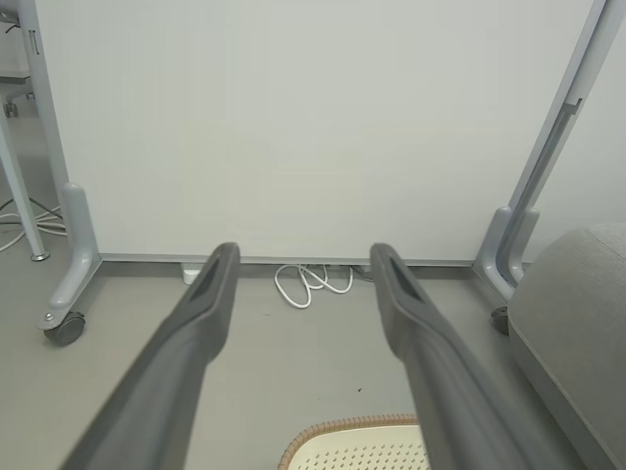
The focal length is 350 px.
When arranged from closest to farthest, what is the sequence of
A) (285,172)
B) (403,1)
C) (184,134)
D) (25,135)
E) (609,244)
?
(609,244), (403,1), (184,134), (285,172), (25,135)

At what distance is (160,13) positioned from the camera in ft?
1.780

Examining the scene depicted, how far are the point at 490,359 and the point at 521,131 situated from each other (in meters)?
0.489

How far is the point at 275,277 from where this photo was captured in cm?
87.8

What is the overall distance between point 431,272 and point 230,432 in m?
0.666

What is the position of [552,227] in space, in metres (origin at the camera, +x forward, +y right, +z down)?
(0.883, 0.619, -0.019)

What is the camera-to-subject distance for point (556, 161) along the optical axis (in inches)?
30.51

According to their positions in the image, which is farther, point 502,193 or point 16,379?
point 502,193

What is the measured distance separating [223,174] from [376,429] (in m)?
0.521

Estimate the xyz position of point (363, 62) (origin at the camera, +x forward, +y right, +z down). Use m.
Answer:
(0.618, 0.092, -0.311)

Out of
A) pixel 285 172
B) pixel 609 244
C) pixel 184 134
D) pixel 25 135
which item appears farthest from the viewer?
pixel 25 135

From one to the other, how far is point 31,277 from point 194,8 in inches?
27.08

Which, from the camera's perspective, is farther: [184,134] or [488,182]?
[488,182]

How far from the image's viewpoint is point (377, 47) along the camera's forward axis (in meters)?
0.608

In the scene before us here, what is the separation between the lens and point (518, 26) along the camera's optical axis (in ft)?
2.017

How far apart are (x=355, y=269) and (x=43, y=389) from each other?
69.3 cm

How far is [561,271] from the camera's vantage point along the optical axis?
0.563 metres

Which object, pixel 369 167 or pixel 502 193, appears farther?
pixel 502 193

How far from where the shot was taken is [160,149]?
65.9 centimetres

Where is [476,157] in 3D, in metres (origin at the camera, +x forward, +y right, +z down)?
(0.749, 0.356, -0.168)

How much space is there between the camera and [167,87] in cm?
60.3

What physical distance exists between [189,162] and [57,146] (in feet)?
0.780

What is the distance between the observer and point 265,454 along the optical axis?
529mm
